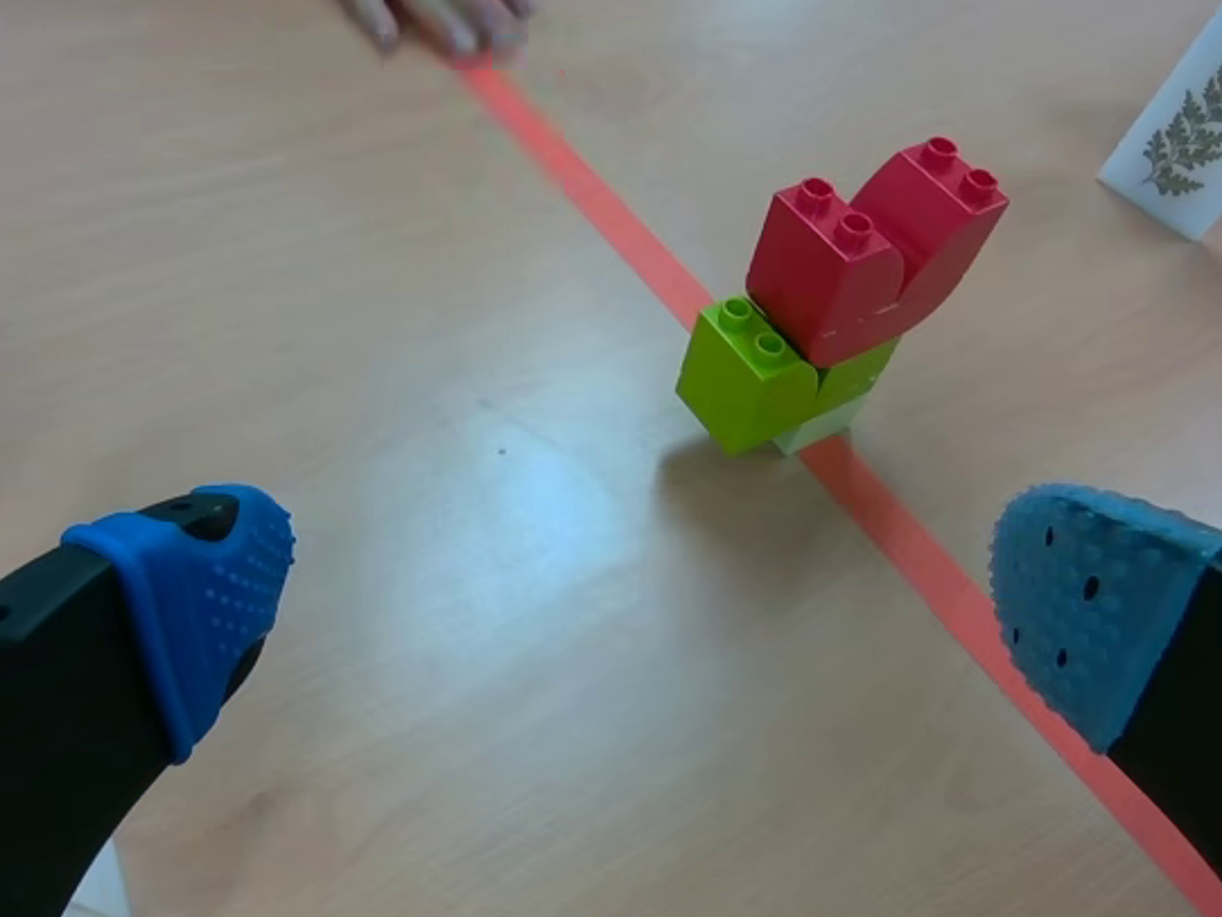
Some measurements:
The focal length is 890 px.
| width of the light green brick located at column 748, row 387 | 1.7 inches. |
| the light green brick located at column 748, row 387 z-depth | 10.2 inches. |
